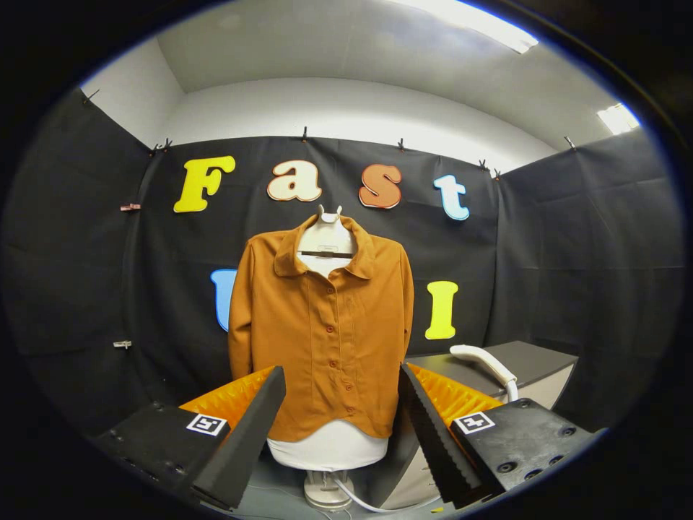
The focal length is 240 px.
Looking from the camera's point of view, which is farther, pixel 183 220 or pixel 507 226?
pixel 507 226

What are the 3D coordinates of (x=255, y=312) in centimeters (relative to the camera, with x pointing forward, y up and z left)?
(47.0, -12.8, 19.6)

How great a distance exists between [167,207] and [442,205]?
4.220 feet

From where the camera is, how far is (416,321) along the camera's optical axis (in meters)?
1.00

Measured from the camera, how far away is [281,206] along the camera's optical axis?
2.964ft

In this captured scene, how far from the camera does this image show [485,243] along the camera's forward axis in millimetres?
1109

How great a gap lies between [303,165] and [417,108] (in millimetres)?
972

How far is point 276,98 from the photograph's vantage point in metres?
1.02

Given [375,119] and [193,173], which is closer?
[193,173]

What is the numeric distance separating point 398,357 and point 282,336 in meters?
0.27

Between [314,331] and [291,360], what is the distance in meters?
0.09

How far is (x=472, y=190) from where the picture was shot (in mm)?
1136

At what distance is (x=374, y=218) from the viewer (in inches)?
39.67

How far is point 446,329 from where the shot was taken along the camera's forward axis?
1.02 metres

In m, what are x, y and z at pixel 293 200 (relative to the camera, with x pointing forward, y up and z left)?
(0.920, 0.280, 0.215)

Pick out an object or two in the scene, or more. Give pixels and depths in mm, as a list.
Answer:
- rust-brown shirt [324, 326]: 494 mm
- white steamer handle [486, 361]: 466 mm

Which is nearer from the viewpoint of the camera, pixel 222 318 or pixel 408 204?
pixel 222 318

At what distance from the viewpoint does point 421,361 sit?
0.59 metres
